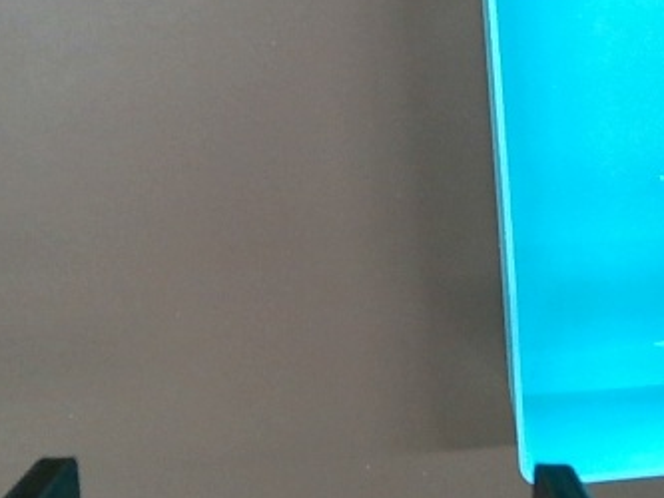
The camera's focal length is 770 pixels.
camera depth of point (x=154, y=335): 57.0 cm
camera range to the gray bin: can't see any gray bin
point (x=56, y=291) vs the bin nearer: the bin
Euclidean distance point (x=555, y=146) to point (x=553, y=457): 20.2 cm
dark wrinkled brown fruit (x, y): not visible
